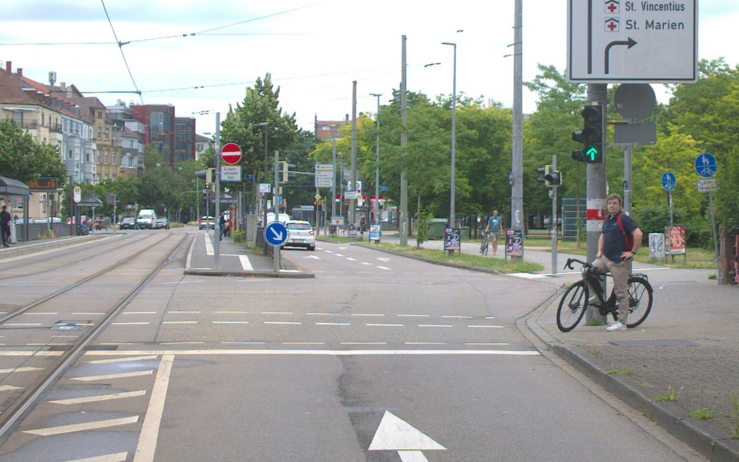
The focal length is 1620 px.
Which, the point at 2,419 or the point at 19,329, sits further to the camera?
the point at 19,329

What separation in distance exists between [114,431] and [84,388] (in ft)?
9.00

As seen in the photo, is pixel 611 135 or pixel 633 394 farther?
pixel 611 135

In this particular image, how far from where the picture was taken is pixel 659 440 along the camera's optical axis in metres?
10.8

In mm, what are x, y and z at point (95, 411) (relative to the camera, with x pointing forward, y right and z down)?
(11946, -2020, 1318)

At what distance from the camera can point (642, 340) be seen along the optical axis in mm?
18416

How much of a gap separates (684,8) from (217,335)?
805 cm

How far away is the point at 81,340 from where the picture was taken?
60.6 feet

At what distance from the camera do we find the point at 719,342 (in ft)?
59.3

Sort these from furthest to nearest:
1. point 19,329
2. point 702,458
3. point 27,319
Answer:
1. point 27,319
2. point 19,329
3. point 702,458

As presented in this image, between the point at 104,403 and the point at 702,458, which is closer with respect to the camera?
the point at 702,458

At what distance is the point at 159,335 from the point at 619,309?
6.27 meters

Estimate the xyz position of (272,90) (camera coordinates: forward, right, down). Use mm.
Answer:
(59874, -3590, -5164)

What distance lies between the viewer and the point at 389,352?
56.6 feet

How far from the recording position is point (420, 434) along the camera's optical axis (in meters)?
11.0

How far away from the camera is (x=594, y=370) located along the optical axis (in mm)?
15233

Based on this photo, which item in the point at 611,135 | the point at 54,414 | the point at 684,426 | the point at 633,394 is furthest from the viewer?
the point at 611,135

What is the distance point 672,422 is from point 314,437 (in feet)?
8.63

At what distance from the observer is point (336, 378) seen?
14.4 meters

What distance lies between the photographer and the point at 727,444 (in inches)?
388

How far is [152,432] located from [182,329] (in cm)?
916

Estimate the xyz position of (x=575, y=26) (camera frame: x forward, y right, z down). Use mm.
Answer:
(22289, 2840, -2794)

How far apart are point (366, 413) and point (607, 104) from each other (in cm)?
6301
